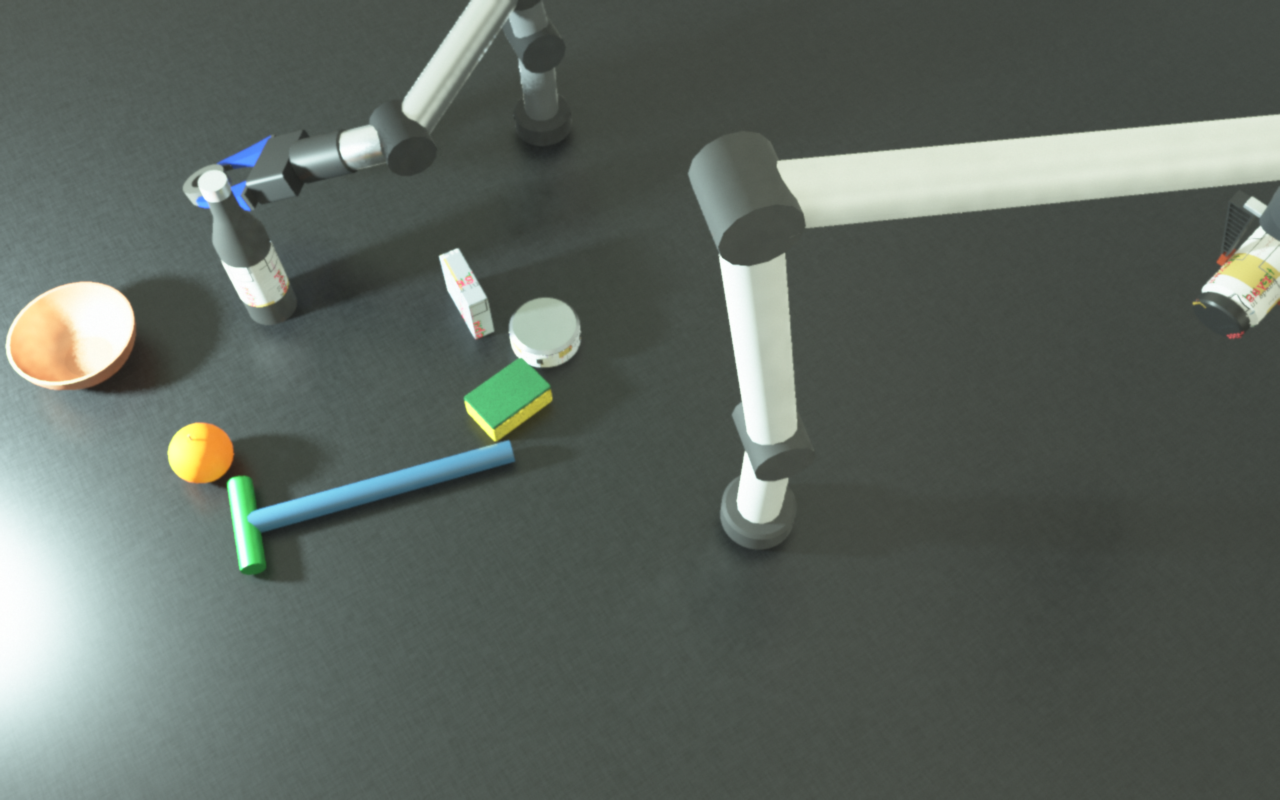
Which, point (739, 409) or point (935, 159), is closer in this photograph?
point (935, 159)

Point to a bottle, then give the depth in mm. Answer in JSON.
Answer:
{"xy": [247, 254], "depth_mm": 1288}

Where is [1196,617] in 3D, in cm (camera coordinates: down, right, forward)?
(23.2, 59.5, 120.7)

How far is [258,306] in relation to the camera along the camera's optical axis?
1.369 metres

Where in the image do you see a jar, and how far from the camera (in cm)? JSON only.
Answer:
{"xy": [1242, 288], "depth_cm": 108.4}

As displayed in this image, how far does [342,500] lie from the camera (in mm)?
1255

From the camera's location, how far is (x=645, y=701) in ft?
3.814

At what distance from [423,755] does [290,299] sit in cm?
58.8

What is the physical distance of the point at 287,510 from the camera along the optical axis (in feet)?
4.089

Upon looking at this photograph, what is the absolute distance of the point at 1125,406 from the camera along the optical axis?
134.0cm

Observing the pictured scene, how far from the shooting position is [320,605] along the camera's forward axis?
1.217 meters

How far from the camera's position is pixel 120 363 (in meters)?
1.330

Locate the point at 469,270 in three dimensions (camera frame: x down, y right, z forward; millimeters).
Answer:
(-156, -205, 1357)

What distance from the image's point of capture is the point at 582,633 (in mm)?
1200

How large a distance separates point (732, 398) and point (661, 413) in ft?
0.287

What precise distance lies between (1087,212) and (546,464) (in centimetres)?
79.2

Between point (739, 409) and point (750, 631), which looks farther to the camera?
point (750, 631)

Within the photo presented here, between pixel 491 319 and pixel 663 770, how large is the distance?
56.7cm
